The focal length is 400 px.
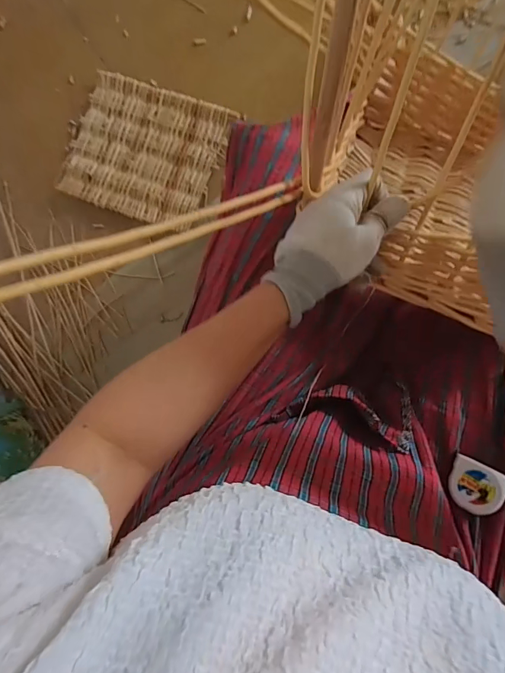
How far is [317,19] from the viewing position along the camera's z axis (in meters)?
0.29

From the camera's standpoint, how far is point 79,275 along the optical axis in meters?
0.22

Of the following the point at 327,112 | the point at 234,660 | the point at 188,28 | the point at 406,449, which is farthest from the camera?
the point at 188,28

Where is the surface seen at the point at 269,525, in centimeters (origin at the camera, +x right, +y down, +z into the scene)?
(1.0, 10.8, 22.9)

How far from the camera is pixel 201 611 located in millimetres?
174

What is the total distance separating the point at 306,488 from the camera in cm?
34.6

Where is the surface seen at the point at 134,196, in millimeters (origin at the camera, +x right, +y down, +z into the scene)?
(-248, -294, 845)

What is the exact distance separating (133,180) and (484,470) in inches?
31.60

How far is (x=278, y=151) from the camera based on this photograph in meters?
0.45

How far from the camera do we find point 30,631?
6.10 inches

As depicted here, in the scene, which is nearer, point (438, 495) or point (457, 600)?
point (457, 600)

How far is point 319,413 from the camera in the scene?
0.44 metres

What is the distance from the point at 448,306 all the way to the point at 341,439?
18.3 cm

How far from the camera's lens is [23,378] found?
0.89m

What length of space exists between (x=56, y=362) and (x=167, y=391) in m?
0.67

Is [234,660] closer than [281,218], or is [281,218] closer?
[234,660]

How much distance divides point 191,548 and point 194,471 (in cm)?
19.6

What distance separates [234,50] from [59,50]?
0.38m

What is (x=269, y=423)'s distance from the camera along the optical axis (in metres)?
0.45

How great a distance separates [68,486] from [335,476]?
0.738 feet

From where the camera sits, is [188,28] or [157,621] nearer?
[157,621]

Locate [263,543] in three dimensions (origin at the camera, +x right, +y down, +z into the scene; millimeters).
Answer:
(6, 111, 214)

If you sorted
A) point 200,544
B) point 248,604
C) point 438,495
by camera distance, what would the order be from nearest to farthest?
point 248,604, point 200,544, point 438,495
